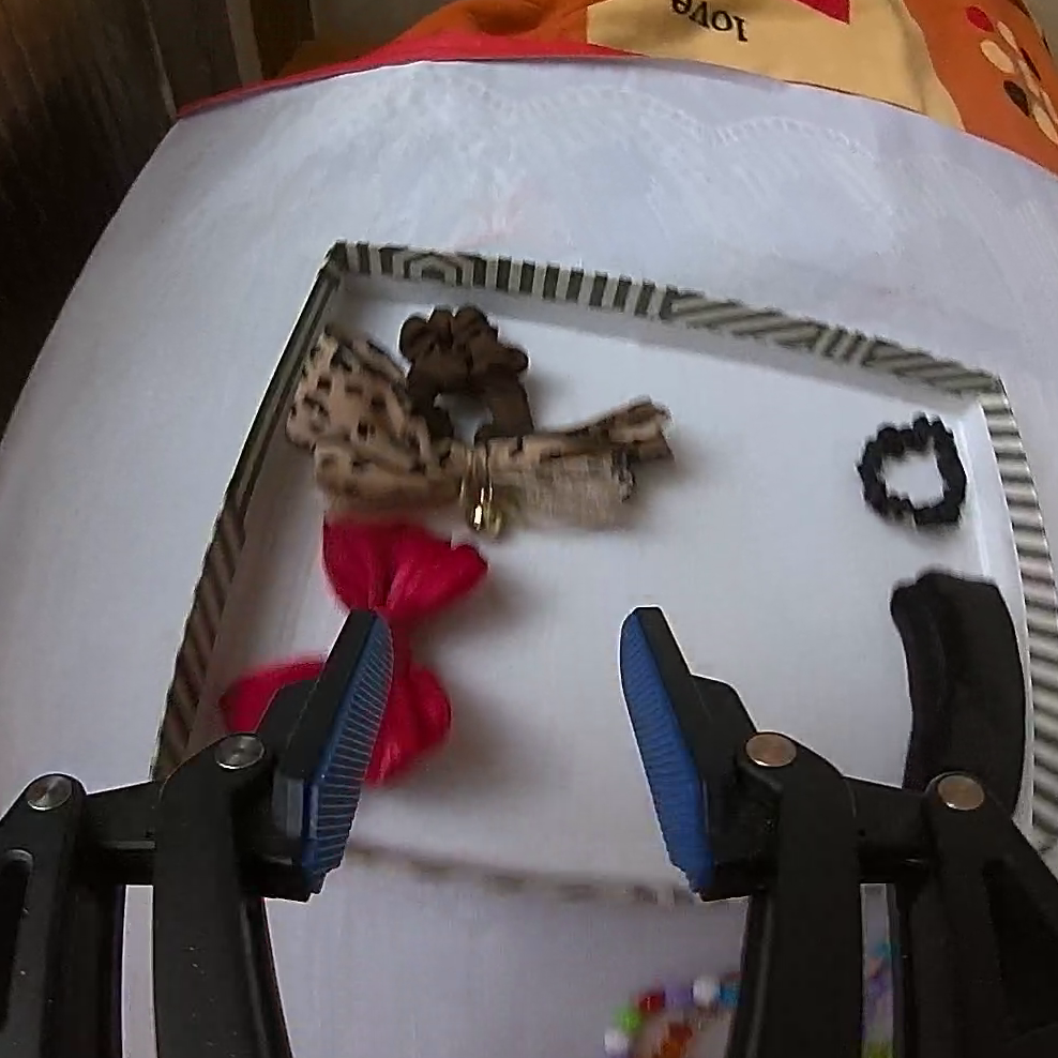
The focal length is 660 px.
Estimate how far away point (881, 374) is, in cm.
28.0
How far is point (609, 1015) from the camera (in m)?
0.160
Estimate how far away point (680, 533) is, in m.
0.250
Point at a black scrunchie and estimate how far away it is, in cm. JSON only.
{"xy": [921, 436], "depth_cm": 27.2}
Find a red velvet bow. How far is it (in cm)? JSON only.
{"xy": [397, 571], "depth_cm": 21.8}
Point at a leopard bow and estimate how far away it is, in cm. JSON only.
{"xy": [374, 450], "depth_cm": 22.3}
